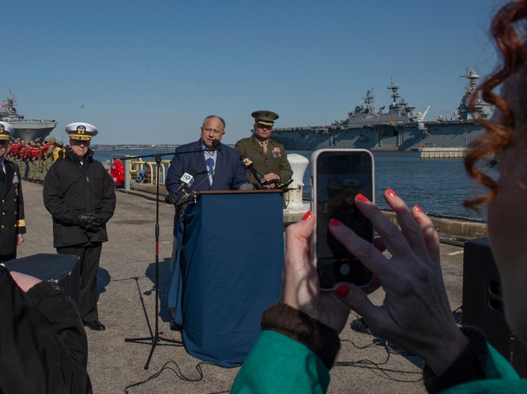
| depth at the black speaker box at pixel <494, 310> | 3.54m |
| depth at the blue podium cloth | 4.10m |
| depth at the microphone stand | 4.19m |
